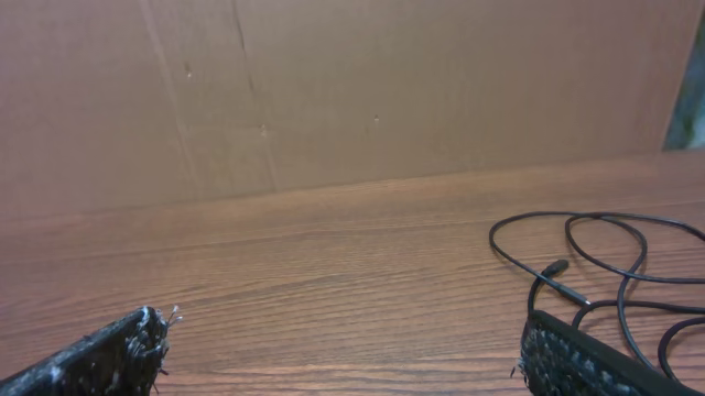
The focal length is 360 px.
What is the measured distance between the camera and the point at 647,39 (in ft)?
1.746

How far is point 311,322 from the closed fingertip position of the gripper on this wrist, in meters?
0.272

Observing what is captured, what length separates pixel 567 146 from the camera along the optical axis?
1.994ft

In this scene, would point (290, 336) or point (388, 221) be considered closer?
point (290, 336)

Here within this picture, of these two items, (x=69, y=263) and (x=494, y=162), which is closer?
(x=69, y=263)

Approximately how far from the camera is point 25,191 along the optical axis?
67.9 centimetres

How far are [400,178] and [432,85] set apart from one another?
0.545 feet

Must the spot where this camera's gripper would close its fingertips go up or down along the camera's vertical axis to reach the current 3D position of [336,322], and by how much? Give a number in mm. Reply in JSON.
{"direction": "down", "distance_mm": 87}

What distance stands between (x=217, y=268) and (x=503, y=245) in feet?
1.166

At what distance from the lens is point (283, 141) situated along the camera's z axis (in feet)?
2.039

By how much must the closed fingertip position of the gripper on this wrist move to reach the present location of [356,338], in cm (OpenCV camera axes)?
(0.7, 9.5, 23.0)

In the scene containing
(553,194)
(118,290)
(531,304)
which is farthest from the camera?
(553,194)

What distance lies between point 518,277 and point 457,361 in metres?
0.127

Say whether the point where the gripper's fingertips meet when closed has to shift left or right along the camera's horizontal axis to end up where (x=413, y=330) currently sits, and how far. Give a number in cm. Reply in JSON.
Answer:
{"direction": "right", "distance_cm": 5.9}

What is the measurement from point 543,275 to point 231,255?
37.3 centimetres

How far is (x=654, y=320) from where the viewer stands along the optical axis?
0.299 m

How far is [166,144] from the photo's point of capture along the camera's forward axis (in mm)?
631

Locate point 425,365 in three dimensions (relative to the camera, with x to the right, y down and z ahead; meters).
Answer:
(0.062, 0.138, 0.290)

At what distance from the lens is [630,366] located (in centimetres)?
6.4

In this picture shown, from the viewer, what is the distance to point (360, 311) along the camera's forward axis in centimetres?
35.5

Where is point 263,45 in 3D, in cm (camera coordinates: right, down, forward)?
(-13.4, -23.6, 55.7)

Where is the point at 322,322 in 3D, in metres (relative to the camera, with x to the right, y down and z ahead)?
(-0.026, 0.123, 0.348)

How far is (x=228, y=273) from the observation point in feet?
1.455

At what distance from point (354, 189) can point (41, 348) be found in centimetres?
44.9

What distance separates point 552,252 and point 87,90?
2.417ft

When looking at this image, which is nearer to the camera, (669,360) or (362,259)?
(669,360)

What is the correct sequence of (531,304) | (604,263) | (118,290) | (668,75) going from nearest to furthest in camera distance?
1. (531,304)
2. (604,263)
3. (118,290)
4. (668,75)
